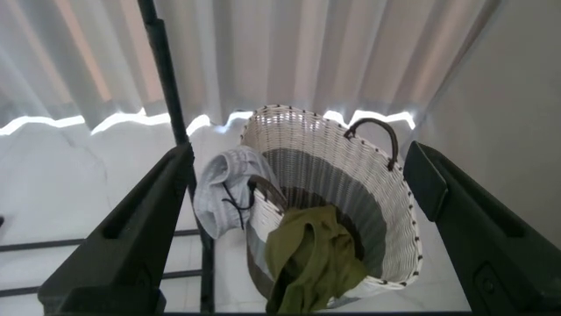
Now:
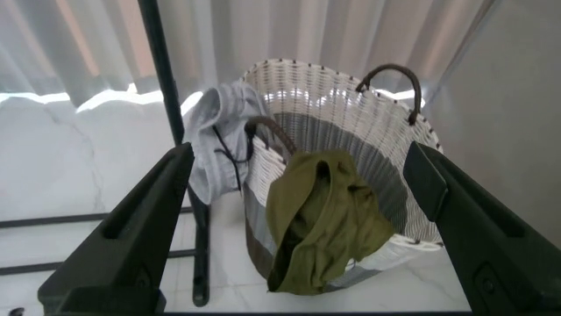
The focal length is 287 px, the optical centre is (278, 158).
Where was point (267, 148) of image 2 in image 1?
[266, 200]
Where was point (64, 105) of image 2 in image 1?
[79, 128]
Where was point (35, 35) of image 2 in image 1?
[54, 66]
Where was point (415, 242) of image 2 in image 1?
[384, 283]
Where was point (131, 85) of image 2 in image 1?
[141, 109]
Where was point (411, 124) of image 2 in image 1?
[390, 170]
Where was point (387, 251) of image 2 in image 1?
[363, 287]
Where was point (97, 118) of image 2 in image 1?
[109, 141]
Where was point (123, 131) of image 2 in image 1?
[133, 154]
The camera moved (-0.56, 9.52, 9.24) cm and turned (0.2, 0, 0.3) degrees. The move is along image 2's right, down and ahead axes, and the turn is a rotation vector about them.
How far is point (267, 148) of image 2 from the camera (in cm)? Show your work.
Same point in image 1: (266, 200)
Lens distortion: small
Corrected for the turn = (266, 200) rotated by (-0.2, 0, -0.3) degrees = (266, 201)
Shift in y = 201 - 148 = 53 px
Pixels from centre = 201 - 158 = 43 px
Depth = (focal length * move down - pixels from centre * move ahead) / shift = (287 * 9.52 - 43 * 9.24) / 53 = (2732.24 - 397.32) / 53 = 2334.92 / 53 = 44.1 cm
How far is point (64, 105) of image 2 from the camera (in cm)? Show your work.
Same point in image 1: (79, 128)
Lens distortion: small
Corrected for the turn = (79, 128) rotated by (-0.2, 0, -0.3) degrees = (79, 130)
Shift in y = 130 - 105 = 25 px
Pixels from centre = 130 - 158 = -28 px
Depth = (focal length * move down - pixels from centre * move ahead) / shift = (287 * 9.52 - (-28) * 9.24) / 25 = (2732.24 - (-258.72)) / 25 = 2990.96 / 25 = 119.6 cm
